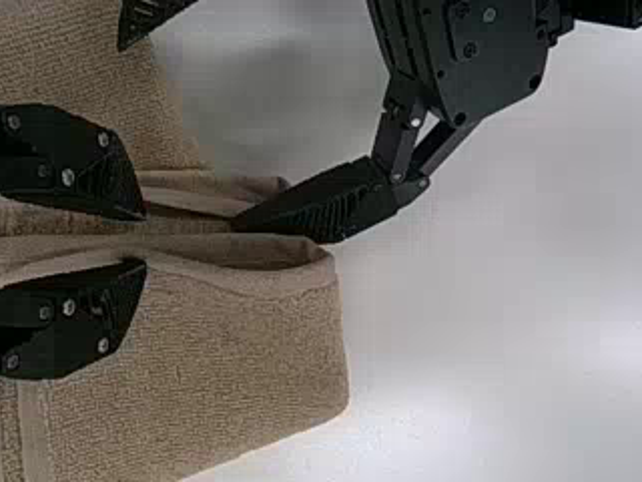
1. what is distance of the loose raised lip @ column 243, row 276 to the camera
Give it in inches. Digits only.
8.3
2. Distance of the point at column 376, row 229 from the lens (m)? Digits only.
0.296
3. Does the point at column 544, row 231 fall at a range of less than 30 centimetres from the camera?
nope
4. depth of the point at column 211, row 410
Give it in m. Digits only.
0.220
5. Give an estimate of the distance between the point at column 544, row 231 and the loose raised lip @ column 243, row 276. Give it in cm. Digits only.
26.6
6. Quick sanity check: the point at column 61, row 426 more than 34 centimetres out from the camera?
nope
